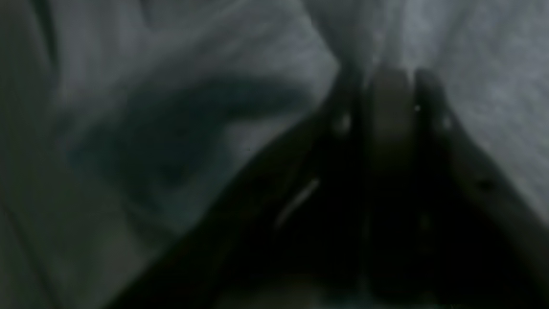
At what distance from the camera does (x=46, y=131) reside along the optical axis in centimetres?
24.4

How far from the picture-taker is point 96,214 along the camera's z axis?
9.33 inches

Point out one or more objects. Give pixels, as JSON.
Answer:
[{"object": "T-shirt", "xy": [544, 31]}]

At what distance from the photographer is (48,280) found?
0.799 ft

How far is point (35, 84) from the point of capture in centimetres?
24.6

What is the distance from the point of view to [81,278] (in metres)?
0.239

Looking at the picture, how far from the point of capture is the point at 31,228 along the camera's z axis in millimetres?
246
